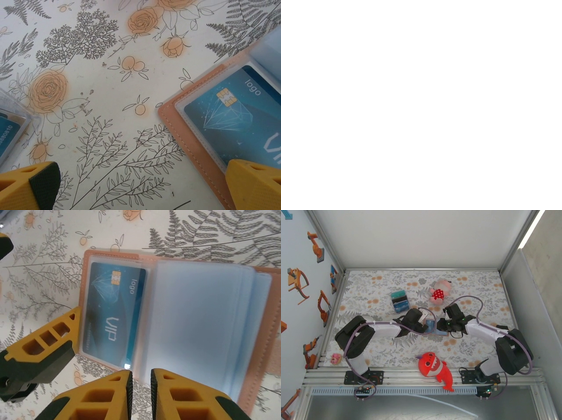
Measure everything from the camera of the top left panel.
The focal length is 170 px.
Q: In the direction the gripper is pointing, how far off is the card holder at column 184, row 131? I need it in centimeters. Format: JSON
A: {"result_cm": 3.1}
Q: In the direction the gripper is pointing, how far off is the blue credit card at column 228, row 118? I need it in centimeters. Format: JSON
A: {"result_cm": 2.5}
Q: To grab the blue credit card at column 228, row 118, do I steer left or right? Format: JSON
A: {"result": "right"}
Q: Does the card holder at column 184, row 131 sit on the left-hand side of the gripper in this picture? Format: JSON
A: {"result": false}
